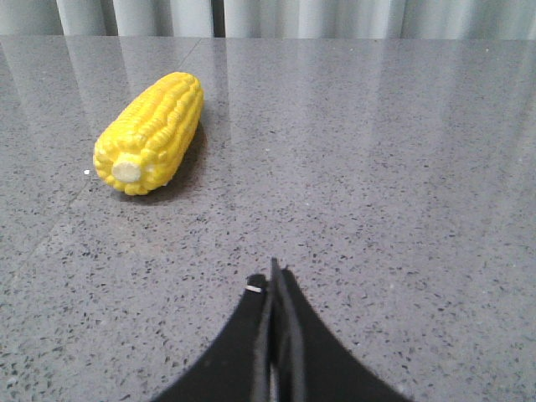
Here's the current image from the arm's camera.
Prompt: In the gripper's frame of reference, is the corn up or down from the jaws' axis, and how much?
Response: 9 millimetres up

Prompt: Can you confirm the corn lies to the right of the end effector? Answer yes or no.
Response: no

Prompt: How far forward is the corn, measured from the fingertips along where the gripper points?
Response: 136 millimetres

